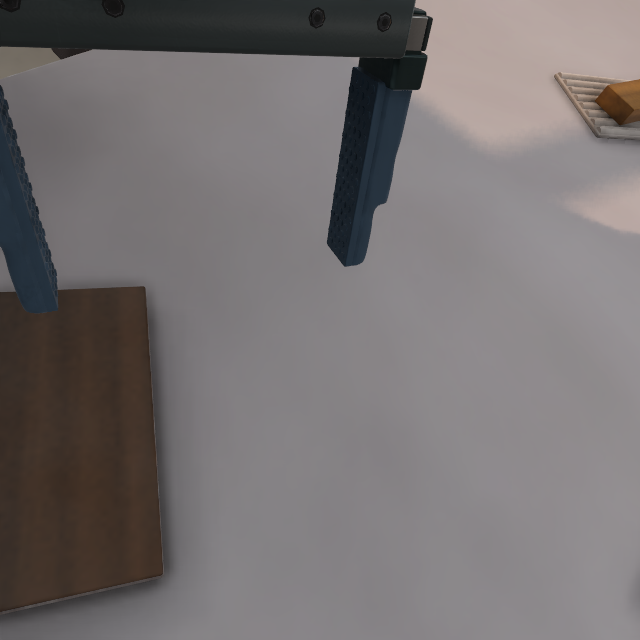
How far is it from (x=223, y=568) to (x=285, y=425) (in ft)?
0.241

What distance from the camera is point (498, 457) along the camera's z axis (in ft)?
0.923

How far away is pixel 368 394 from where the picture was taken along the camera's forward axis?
0.281 metres

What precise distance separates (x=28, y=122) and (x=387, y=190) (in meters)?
0.266

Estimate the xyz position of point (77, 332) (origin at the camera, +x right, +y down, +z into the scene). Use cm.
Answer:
(-11.8, 0.6, 23.5)

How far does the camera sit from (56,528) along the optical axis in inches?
7.58

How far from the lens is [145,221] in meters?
0.302

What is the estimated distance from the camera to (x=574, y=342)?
1.125ft

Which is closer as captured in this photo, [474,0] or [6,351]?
[6,351]

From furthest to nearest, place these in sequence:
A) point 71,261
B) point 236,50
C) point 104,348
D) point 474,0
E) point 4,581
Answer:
point 474,0 → point 71,261 → point 104,348 → point 4,581 → point 236,50

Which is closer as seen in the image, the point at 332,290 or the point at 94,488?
the point at 94,488

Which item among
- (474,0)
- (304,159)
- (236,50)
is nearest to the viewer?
(236,50)

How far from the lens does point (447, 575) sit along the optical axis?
241mm

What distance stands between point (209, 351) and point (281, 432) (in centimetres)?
6.0

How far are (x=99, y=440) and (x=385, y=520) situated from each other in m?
0.144

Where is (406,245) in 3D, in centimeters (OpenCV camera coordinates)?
(6.3, -5.4, 34.9)

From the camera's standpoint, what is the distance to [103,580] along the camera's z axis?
188 mm

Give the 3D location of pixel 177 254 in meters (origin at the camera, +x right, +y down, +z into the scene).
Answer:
(-0.088, -0.040, 0.296)

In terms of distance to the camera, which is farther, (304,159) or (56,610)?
(304,159)

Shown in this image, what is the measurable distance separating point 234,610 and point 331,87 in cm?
39.6

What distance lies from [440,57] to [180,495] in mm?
484

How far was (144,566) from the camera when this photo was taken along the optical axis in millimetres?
194

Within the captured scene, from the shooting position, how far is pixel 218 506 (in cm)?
23.0
